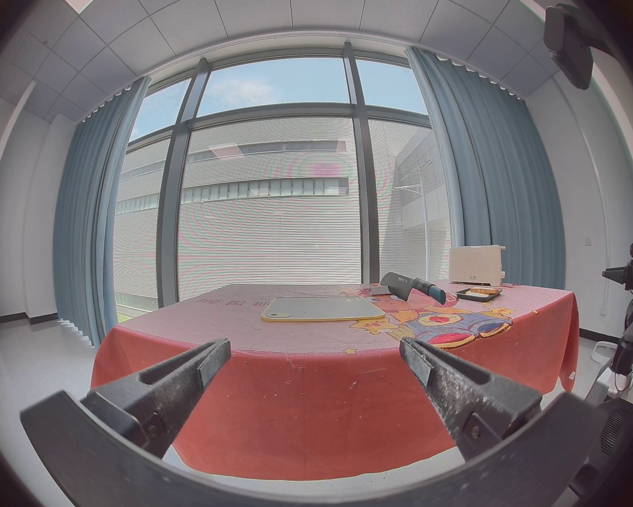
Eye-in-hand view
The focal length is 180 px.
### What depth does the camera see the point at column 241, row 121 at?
1215 millimeters

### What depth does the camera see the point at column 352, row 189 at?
1209 millimeters

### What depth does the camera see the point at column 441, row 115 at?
1004 millimeters

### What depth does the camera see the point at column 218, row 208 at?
1216 millimeters

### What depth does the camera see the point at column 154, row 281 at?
1178 millimeters

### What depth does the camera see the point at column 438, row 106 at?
1008 millimeters

